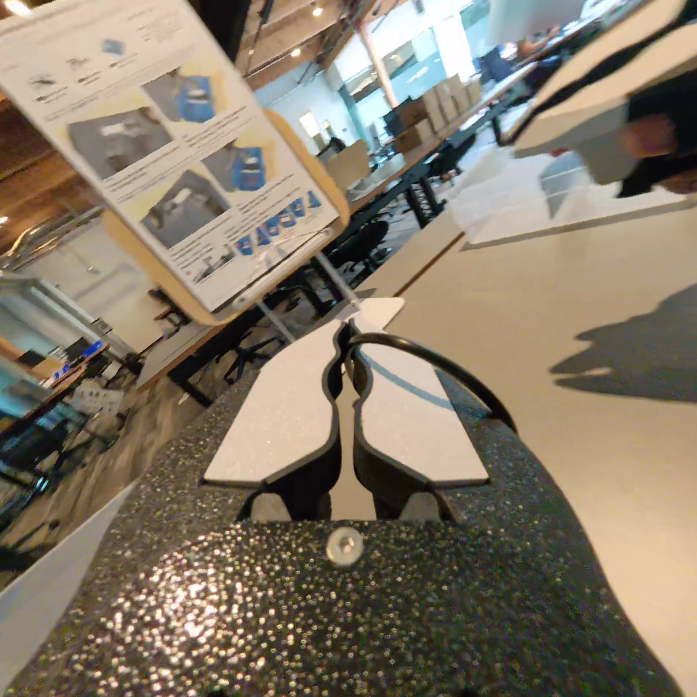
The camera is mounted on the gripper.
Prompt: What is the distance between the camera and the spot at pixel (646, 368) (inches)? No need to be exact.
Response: 9 inches.

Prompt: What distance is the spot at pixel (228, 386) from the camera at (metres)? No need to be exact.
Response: 2.81 metres.

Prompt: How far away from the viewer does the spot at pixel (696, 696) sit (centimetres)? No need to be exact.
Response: 13 centimetres.

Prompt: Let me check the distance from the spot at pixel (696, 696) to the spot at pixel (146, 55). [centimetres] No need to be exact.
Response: 79 centimetres.

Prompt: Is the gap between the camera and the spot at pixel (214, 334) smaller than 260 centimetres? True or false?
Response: True.

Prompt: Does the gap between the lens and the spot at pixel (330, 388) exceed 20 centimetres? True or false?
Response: False.

